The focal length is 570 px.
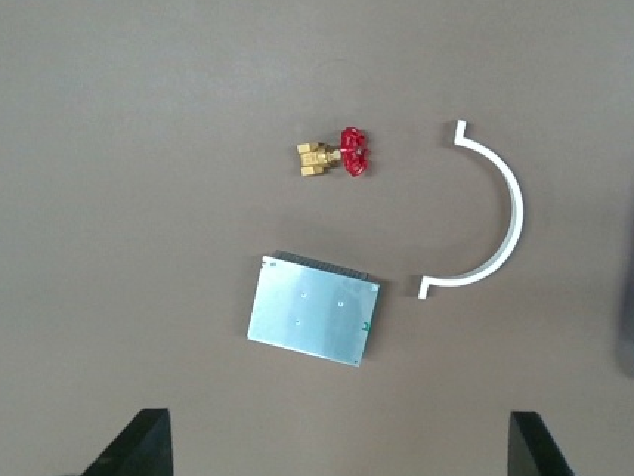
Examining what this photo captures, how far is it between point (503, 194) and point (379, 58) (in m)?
0.200

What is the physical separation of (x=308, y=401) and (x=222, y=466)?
142mm

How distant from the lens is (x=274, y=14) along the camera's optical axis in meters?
0.615

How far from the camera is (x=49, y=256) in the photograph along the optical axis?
27.98 inches

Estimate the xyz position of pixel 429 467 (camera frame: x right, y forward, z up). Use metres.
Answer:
(0.136, 0.686, -0.278)

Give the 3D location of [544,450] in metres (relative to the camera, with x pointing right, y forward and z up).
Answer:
(0.051, 0.124, -0.048)

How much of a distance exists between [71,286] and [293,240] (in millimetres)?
275

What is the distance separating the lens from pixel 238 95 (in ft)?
2.094

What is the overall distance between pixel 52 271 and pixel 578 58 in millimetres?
645

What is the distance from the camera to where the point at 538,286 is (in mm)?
624

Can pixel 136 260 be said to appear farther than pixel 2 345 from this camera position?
No

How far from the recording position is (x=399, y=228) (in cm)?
63.7

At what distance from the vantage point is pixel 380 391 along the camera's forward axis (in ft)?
2.222

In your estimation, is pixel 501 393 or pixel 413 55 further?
pixel 501 393

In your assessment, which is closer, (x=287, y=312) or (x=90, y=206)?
(x=287, y=312)

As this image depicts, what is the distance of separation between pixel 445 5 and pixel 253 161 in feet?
0.877

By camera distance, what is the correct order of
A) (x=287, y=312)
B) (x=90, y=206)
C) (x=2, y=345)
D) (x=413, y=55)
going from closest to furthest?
(x=413, y=55), (x=287, y=312), (x=90, y=206), (x=2, y=345)

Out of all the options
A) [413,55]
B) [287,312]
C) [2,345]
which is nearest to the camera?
[413,55]

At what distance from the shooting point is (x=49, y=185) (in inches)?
27.30

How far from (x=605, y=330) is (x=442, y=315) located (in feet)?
0.608

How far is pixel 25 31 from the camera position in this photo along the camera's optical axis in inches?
26.11

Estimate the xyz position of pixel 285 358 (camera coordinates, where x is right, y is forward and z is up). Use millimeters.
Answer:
(-35, 688, -142)

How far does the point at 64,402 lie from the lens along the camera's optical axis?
74.5cm
